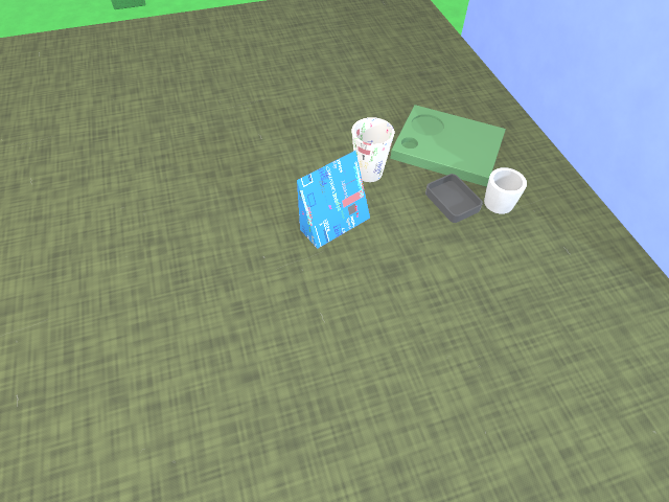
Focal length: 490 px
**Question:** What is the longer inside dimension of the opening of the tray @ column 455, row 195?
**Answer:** ~2.4in

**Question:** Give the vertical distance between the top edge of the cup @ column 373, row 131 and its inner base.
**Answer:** ~2.6in

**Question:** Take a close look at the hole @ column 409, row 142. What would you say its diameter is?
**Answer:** ~0.9in

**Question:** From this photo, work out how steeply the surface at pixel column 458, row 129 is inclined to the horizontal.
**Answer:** ~0 degrees

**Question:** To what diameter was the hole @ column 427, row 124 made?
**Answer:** ~1.9in

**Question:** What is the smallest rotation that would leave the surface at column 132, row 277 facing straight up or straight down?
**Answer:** ~0 degrees

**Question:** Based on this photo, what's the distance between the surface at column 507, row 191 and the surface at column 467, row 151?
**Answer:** ~4.2in

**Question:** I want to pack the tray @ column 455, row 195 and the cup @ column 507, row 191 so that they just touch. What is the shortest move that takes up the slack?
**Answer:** ~0.3in

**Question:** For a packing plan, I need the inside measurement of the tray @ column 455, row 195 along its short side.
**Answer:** ~1.8in

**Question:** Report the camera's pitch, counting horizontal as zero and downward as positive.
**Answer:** ~54 degrees

